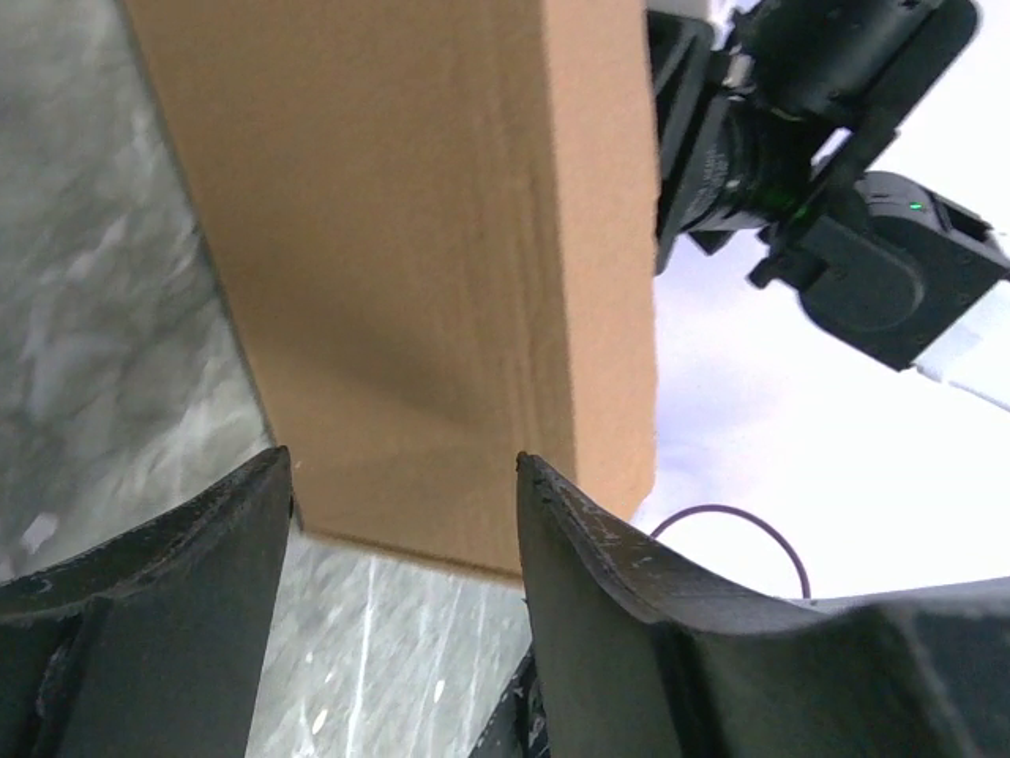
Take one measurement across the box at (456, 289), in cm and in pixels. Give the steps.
Physical size ≈ 10.8 cm
Edge pixels: (224, 289), (650, 289)
Apparent size = 650 - 224 = 426 px
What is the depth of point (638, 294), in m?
0.170
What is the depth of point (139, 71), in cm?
15.1
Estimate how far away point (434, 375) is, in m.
0.162
